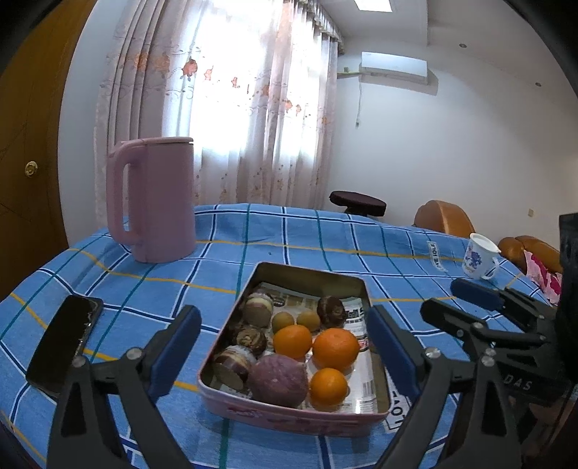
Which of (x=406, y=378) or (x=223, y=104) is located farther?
(x=223, y=104)

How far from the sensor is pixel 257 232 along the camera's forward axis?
1.495 ft

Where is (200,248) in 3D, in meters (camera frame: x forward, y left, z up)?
(0.411, 0.161, -0.002)

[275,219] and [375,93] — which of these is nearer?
[275,219]

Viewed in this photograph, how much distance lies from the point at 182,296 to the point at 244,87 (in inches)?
53.25

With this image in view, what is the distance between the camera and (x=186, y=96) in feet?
2.58

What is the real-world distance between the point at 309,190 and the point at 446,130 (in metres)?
1.82

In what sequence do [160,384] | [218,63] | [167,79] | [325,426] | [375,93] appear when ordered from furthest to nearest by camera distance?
[375,93]
[218,63]
[167,79]
[325,426]
[160,384]

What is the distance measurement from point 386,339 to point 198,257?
35.2 centimetres

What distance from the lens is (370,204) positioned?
202.2 cm

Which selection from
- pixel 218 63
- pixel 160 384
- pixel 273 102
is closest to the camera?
pixel 160 384

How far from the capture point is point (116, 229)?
259 millimetres

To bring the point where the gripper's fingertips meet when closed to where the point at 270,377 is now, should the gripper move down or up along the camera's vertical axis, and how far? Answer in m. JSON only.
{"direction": "down", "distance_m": 0.060}

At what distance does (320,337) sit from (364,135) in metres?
2.65

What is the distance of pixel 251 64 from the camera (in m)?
1.03

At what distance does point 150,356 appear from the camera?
0.07m

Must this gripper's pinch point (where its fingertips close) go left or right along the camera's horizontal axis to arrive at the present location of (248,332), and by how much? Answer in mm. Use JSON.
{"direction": "left", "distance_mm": 34}

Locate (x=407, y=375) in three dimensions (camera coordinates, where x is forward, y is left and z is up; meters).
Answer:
(0.064, -0.048, -0.049)

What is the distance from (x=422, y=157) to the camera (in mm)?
1996

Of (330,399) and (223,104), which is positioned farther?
(223,104)

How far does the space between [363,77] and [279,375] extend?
2.98 meters

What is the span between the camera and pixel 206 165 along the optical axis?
1.15 m

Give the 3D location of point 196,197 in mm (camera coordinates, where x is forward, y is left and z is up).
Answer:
(1126, 472, 273)

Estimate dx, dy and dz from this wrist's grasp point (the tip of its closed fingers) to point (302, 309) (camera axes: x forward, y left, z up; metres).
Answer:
(0.154, -0.026, -0.048)

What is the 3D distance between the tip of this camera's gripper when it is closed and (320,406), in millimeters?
114

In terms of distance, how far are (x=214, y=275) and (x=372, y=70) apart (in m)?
2.82

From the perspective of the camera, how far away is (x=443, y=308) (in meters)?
0.12
